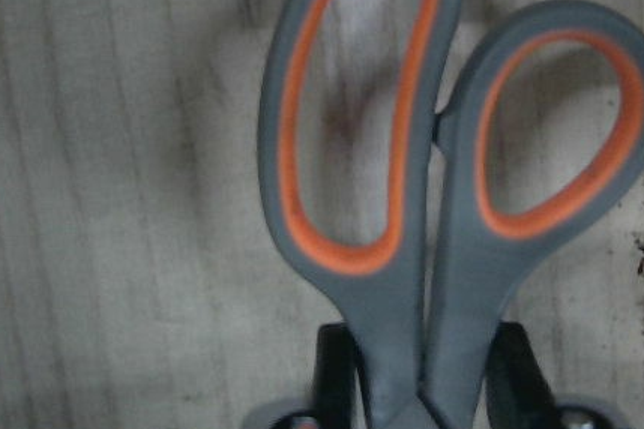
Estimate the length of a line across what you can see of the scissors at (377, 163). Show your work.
Actual size ≈ 6.6 cm
Endpoints: (261, 90), (537, 264)
Size in the image = √((537 - 261)² + (264 - 90)²) = 326 px
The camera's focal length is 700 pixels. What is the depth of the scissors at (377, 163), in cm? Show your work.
Depth = focal length × actual size / size in the image = 700 × 6.6 / 326 = 14.2 cm
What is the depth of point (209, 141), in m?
0.162
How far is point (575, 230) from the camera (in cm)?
14.2
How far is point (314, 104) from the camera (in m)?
0.162
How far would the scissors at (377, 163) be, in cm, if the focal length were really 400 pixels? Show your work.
Depth = focal length × actual size / size in the image = 400 × 6.6 / 326 = 8.1 cm
